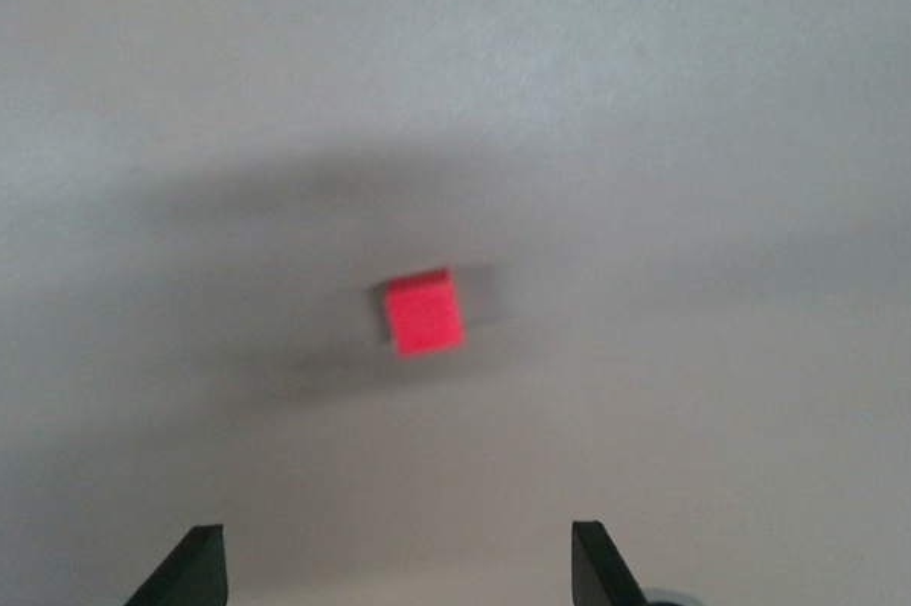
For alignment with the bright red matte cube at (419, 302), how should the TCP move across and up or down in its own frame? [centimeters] Right by 0.3 centimeters; up by 5.1 centimeters
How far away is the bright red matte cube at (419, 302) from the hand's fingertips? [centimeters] Approx. 16.6 centimeters
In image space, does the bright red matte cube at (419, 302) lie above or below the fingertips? Above
